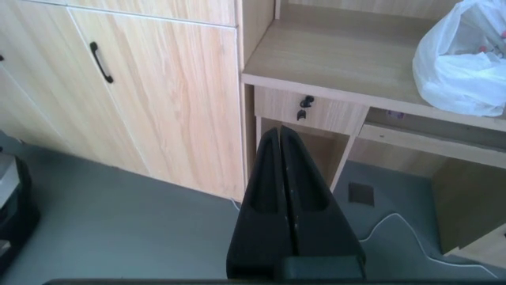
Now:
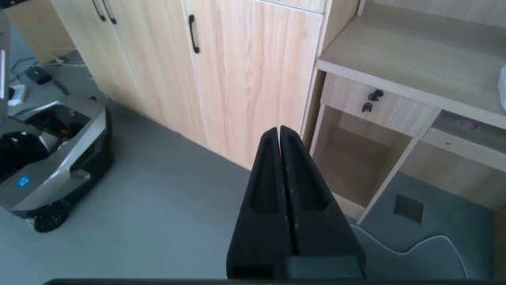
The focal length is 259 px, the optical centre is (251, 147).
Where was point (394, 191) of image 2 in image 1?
[346, 180]
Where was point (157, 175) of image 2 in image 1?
[98, 220]
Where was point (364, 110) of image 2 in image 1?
[299, 117]
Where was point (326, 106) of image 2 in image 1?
[262, 118]
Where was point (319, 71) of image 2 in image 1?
[247, 85]
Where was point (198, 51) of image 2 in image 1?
[111, 81]
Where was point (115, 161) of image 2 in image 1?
[43, 215]
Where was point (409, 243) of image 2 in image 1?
[367, 228]
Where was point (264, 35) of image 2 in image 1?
[180, 55]
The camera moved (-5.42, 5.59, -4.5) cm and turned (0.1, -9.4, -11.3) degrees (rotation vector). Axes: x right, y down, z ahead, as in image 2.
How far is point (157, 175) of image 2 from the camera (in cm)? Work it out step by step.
Match in image 1: (98, 220)
Lens distortion: small
With the camera's turn undone = (98, 220) rotated by (-0.1, 9.4, 11.3) degrees = (140, 190)
Parallax in x = 140 − 157 = -17 px
Pixels from centre = 140 − 251 = -111 px
Depth = (focal length × move right − pixels from centre × move ahead) ÷ parallax = (259 × (-5.42) − (-111) × (-4.5)) ÷ (-17) = (-1403.78 − 499.5) ÷ (-17) = -1903.28 ÷ (-17) = 112.0 cm
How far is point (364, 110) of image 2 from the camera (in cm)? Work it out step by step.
Match in image 1: (299, 117)
Lens distortion: small
With the camera's turn undone = (299, 117) rotated by (-0.1, 9.4, 11.3) degrees = (350, 131)
Parallax in y = 131 − 110 = 21 px
Pixels from centre = 131 − 147 = -16 px
Depth = (focal length × move down − pixels from centre × move ahead) ÷ parallax = (259 × 5.59 − (-16) × (-4.5)) ÷ 21 = (1447.81 − 72) ÷ 21 = 1375.81 ÷ 21 = 65.5 cm
